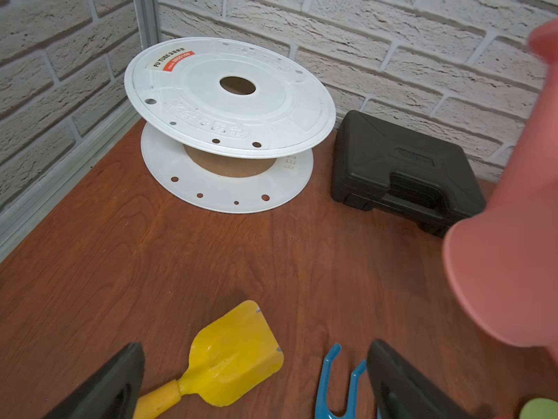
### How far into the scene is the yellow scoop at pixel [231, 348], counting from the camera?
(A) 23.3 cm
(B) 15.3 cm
(A)

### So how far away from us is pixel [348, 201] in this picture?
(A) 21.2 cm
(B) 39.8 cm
(B)

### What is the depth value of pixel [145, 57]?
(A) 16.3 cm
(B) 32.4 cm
(B)

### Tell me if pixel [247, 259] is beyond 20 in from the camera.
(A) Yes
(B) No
(B)

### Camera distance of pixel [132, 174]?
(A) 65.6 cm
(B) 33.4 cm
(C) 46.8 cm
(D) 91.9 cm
(B)

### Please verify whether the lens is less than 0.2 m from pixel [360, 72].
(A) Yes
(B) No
(B)

